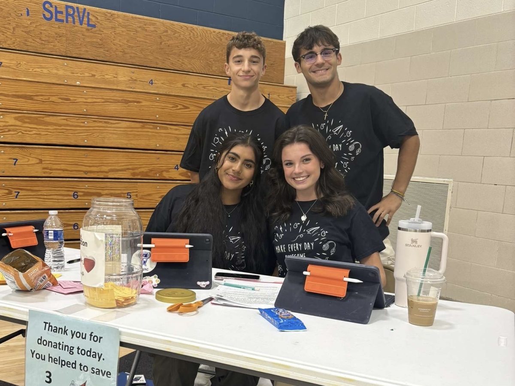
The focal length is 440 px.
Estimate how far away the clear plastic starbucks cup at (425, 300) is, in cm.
119.3
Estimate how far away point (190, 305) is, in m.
1.223
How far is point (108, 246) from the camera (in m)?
1.249
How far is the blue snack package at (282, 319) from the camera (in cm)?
115.0
